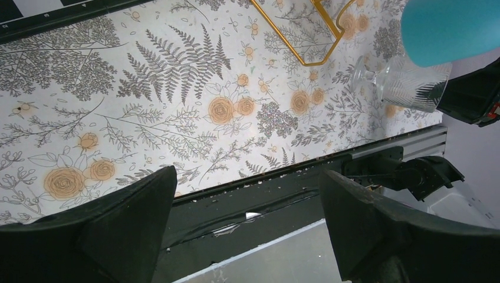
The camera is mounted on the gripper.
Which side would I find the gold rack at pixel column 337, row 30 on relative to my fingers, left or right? I'd say right.
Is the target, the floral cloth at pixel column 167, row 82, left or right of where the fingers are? That's left.
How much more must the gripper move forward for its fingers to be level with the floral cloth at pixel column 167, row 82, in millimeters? 193mm in the pointing direction.
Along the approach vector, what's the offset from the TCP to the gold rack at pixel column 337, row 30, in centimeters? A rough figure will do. Approximately 31cm.
